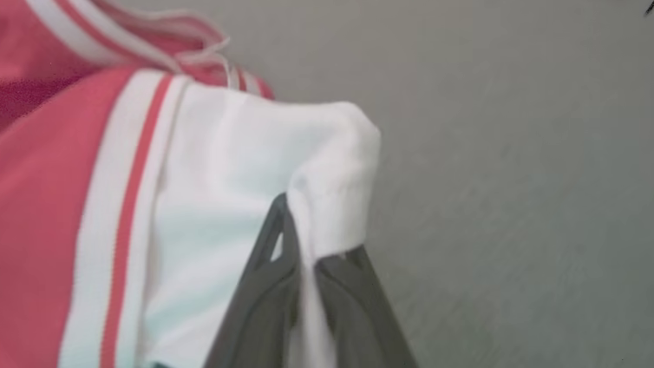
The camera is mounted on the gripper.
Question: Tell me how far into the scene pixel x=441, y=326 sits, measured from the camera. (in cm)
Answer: Close to 15.4 centimetres.

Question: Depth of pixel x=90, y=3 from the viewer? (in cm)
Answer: It's 14.3 centimetres away.

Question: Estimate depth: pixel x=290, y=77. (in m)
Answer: About 0.234 metres from the camera.

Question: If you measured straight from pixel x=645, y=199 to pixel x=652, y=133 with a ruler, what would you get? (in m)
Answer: roughly 0.067 metres

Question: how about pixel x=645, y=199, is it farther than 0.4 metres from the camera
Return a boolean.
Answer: false

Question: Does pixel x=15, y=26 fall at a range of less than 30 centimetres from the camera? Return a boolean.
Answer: true

